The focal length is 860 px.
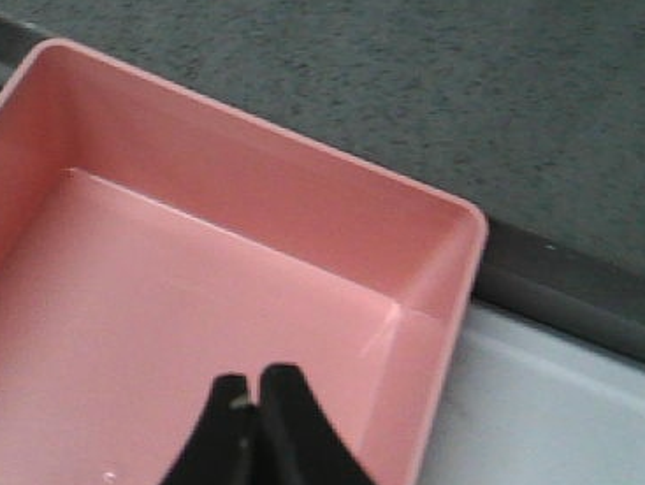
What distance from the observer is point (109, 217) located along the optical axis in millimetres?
483

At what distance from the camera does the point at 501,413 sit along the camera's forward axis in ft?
1.60

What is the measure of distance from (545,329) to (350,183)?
0.551 ft

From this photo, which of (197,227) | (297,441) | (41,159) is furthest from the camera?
(197,227)

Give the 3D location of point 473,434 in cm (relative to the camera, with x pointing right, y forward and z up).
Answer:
(8.0, 47.8, -10.2)

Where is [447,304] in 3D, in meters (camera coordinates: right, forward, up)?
(0.058, 0.415, -0.029)

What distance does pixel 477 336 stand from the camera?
0.51 meters

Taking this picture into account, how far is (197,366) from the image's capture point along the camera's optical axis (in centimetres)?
45.3

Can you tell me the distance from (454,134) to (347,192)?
0.07m

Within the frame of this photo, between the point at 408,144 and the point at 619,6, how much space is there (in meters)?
0.18

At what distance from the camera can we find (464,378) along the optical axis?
1.615 ft

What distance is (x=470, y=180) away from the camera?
0.44 m

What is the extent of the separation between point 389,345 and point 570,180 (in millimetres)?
130

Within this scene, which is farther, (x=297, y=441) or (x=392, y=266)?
(x=392, y=266)

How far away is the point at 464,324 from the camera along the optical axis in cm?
50.9

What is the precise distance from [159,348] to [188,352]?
1.6 cm

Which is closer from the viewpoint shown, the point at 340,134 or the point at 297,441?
the point at 297,441

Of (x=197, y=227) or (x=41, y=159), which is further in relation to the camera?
(x=197, y=227)

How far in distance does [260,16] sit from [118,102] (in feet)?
0.30

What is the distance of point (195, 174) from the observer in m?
0.46

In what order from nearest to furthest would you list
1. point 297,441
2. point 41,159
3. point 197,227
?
point 297,441 < point 41,159 < point 197,227

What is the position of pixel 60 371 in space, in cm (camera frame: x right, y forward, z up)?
(-13.3, 43.5, -6.6)

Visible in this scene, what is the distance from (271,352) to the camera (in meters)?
0.47
